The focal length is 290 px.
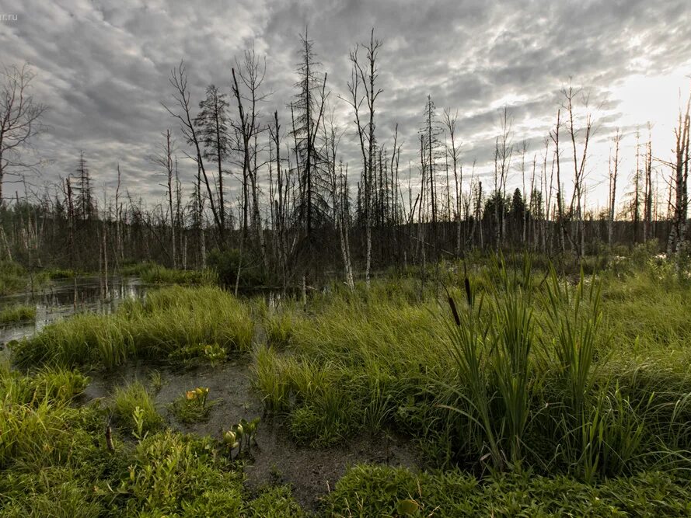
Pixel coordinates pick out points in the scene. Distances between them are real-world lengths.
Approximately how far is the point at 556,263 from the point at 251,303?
15.4 meters

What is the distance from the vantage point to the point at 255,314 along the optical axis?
22.9 feet

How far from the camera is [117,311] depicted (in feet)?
21.4

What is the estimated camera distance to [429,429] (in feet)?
8.68

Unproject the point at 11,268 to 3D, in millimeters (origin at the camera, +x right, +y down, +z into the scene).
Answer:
(-20839, 586, 17733)

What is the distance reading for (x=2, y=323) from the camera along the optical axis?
713 centimetres

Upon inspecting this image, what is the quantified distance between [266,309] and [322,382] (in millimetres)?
3973

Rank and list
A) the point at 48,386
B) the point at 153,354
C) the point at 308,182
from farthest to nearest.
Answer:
the point at 308,182 > the point at 153,354 > the point at 48,386

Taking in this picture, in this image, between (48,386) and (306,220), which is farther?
(306,220)

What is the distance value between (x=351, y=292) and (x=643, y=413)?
18.3 feet

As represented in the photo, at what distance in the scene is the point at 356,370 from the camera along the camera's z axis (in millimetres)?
3489

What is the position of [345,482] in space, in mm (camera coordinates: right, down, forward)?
(-6, 1519, 1997)

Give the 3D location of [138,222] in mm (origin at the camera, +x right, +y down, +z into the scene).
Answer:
(-19512, -3426, 27135)

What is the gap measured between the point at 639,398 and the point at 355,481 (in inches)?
94.6

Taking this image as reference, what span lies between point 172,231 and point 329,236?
704 inches

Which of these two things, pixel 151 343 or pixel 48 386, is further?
pixel 151 343

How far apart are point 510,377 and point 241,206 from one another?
20137 mm

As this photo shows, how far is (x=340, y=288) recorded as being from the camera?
28.3 ft

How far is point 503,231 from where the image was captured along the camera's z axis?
29.0 meters

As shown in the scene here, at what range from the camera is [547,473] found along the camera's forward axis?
199 centimetres

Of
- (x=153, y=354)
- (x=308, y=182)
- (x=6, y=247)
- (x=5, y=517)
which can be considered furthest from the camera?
(x=6, y=247)

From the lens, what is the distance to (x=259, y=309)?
22.8 feet
